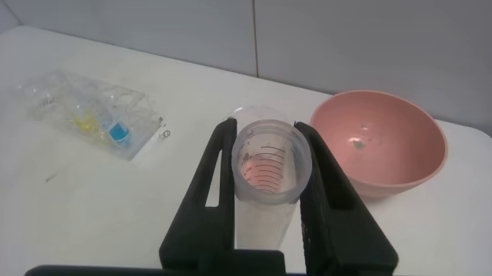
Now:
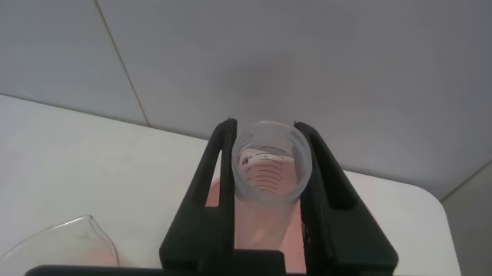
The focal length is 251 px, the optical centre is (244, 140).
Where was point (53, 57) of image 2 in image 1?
[202, 22]
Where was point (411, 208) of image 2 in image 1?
[467, 141]
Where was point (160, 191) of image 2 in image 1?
[272, 117]
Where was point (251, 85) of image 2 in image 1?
[350, 42]
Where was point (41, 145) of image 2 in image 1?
[184, 85]
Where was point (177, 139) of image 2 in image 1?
[280, 87]
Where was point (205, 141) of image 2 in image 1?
[301, 89]
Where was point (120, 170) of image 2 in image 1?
[242, 103]
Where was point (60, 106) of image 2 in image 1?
[191, 62]
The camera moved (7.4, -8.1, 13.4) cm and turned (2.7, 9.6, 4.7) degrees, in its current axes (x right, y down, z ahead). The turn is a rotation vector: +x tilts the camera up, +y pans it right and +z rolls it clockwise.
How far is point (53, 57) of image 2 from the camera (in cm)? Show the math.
Match in image 1: (202, 22)
Lens distortion: small
With the camera's turn undone = (202, 22) rotated by (-2.7, -9.6, -4.7) degrees = (149, 37)
Disparity in x = 149 − 53 = 96 px
Pixels from centre = 149 − 244 = -95 px
Depth = (focal length × move right − pixels from centre × move ahead) ÷ disparity = (251 × 7.4 − (-95) × 13.4) ÷ 96 = (1857.4 − (-1273)) ÷ 96 = 3130.4 ÷ 96 = 32.6 cm
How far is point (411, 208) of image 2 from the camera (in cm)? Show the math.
Match in image 1: (467, 141)
Lens distortion: small
With the camera's turn undone = (467, 141) rotated by (-2.7, -9.6, -4.7) degrees = (401, 138)
Disparity in y = 138 − 208 = -70 px
Pixels from centre = 138 − 140 = -2 px
Depth = (focal length × move down − pixels from centre × move ahead) ÷ disparity = (251 × (-8.1) − (-2) × 13.4) ÷ (-70) = (-2033.1 − (-26.8)) ÷ (-70) = -2006.3 ÷ (-70) = 28.7 cm
